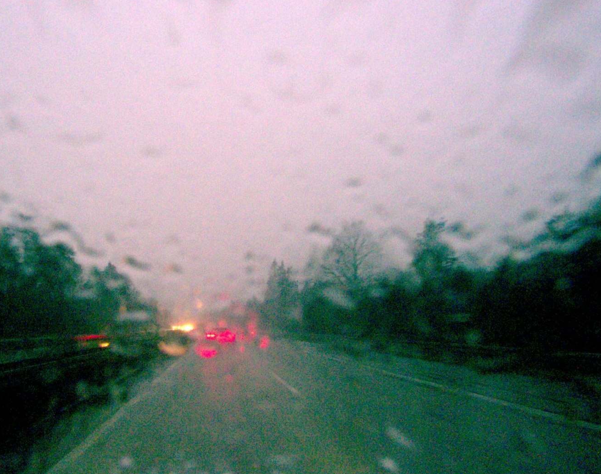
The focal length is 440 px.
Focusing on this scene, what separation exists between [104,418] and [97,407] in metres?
1.34

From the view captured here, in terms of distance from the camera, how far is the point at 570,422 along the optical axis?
24.9 feet

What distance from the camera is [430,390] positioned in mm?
19234

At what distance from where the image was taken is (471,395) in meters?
19.0

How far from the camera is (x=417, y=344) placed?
65.2ft

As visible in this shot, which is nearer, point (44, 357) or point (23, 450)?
point (23, 450)

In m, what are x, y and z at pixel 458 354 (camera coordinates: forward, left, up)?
(19.51, -6.42, -4.91)

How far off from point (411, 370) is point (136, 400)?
14.0 metres

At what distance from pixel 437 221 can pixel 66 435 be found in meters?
17.7

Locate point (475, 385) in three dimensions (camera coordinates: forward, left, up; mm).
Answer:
(19126, -7016, -6085)

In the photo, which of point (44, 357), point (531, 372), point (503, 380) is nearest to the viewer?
point (44, 357)

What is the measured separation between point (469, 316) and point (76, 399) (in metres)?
16.6

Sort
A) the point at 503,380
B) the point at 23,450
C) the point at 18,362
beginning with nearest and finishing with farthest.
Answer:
the point at 23,450
the point at 18,362
the point at 503,380

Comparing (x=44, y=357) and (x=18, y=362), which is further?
(x=44, y=357)

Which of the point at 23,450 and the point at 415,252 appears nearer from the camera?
the point at 23,450

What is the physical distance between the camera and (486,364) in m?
19.2

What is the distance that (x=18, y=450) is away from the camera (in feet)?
15.4

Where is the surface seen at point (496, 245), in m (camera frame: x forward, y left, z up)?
(19.93, -7.57, -0.54)

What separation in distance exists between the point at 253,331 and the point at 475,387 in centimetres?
3472

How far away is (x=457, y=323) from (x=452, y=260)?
2.59 meters

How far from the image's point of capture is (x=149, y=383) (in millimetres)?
10840

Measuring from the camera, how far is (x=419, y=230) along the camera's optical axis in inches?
809

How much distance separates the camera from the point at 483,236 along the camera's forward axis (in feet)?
65.7
